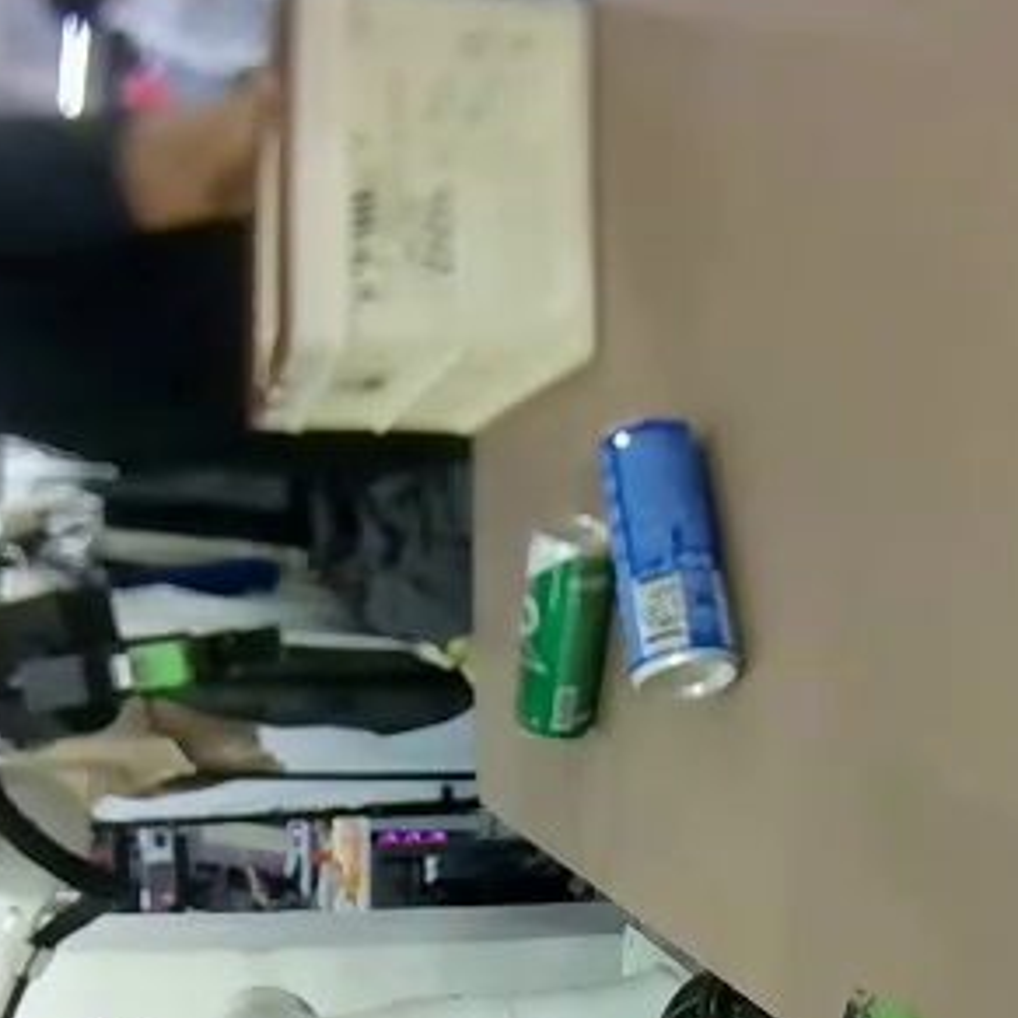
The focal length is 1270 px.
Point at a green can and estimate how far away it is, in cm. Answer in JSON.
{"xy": [568, 557], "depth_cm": 76.2}
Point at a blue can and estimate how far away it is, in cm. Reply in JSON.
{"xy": [676, 624], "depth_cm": 57.5}
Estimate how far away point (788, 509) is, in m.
0.541
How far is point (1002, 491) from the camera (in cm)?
38.1
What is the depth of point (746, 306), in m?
0.577
